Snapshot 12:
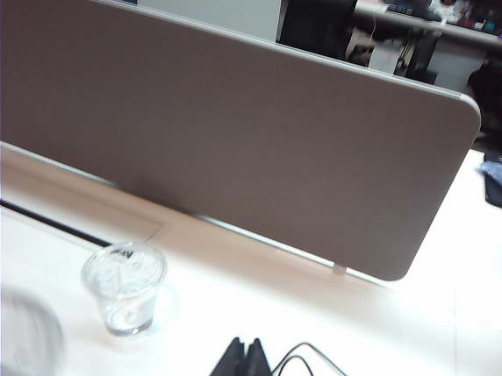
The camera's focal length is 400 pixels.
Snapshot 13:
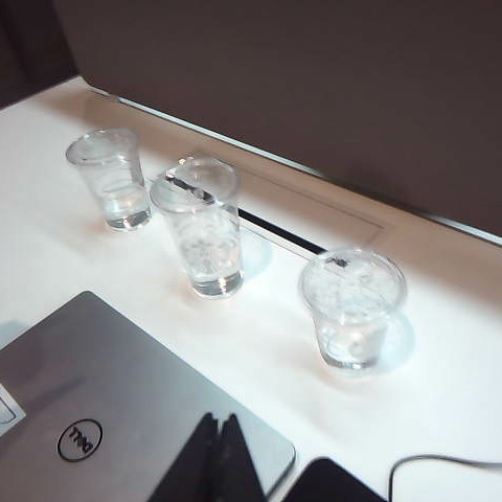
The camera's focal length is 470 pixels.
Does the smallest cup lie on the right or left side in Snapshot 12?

left

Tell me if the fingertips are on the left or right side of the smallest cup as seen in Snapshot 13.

left

